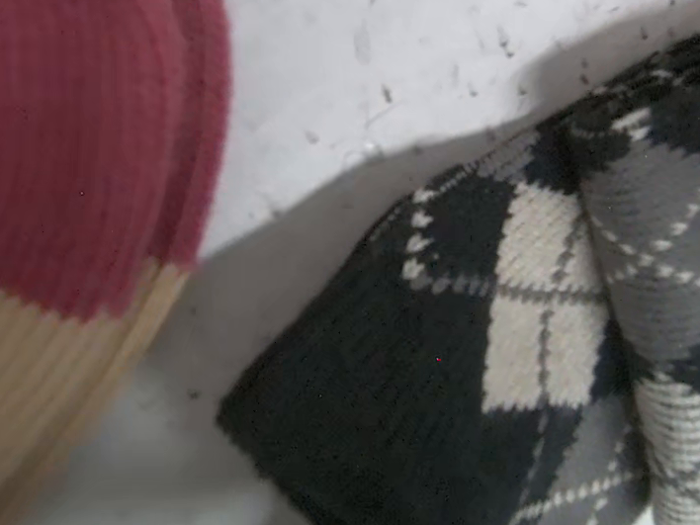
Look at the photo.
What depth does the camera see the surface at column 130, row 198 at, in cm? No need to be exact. 8cm
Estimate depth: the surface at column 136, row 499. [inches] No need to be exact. 4in
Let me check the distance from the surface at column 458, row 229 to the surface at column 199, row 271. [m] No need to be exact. 0.04m
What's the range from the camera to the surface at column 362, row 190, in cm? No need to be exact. 10cm
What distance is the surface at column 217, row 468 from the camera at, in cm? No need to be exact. 10cm
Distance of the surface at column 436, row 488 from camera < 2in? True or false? false
